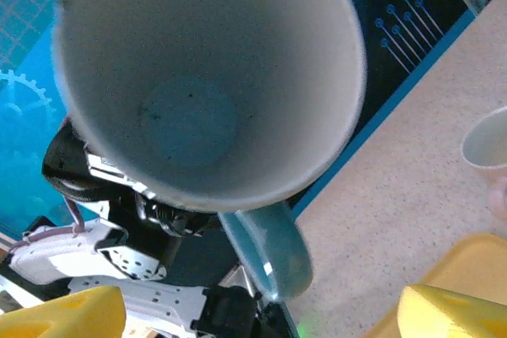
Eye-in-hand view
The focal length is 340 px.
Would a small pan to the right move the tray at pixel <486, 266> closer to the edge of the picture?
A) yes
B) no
B)
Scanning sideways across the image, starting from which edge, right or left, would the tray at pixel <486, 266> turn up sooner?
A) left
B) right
B)
